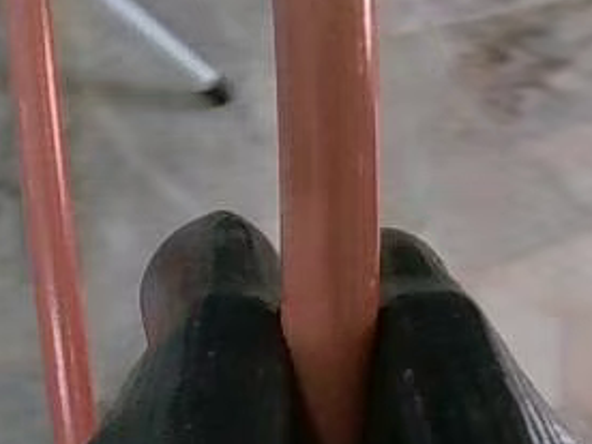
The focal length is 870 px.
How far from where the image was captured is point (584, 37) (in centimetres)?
116.4

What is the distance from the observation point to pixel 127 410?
0.207 feet

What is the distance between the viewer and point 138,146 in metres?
0.877

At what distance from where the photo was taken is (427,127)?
100.0cm

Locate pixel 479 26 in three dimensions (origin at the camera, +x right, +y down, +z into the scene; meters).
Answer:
(0.222, -0.238, 1.095)

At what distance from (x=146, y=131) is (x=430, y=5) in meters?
0.404

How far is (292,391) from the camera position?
2.75 inches

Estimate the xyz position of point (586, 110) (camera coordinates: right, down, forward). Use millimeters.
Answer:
(356, -137, 1111)

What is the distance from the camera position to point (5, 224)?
806 mm

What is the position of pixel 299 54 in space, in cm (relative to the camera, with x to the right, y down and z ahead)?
(0.0, -1.3, 6.9)

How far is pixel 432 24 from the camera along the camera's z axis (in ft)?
3.496

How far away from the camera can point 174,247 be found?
9.0cm

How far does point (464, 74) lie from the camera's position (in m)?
1.054
